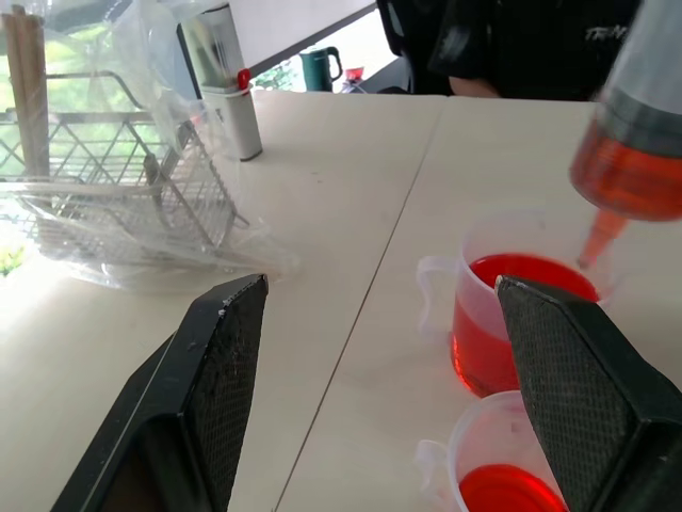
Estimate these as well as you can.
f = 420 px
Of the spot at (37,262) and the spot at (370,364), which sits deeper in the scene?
The spot at (37,262)
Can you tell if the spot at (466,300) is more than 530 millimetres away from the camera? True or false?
False
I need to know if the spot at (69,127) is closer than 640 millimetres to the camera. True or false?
True
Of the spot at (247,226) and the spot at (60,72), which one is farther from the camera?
The spot at (247,226)
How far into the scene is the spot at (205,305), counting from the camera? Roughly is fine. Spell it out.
Seventy-six millimetres
